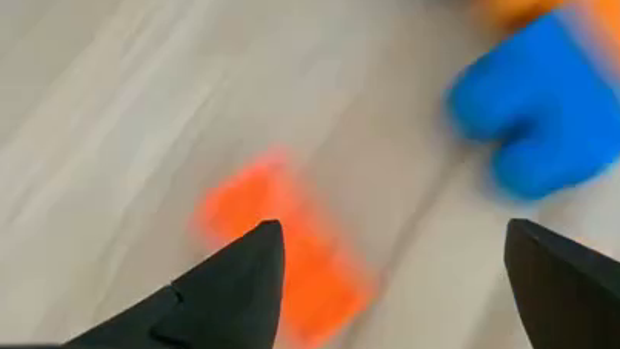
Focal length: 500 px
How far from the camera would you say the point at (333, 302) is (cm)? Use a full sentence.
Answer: The distance between the lens and the point at (333, 302) is 19.0 cm.
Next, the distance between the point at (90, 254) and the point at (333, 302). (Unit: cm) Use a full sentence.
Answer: Taking depth into account, the point at (90, 254) and the point at (333, 302) are 8.9 cm apart.
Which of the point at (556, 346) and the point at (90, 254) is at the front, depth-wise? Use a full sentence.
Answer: In this photo, of the point at (556, 346) and the point at (90, 254), the one closer to the camera is the point at (556, 346).
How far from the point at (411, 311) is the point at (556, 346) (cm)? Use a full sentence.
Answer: The estimated distance from the point at (411, 311) to the point at (556, 346) is 12.1 cm.
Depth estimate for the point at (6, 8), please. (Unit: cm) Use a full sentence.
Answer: The photo places the point at (6, 8) at a depth of 18.4 cm.
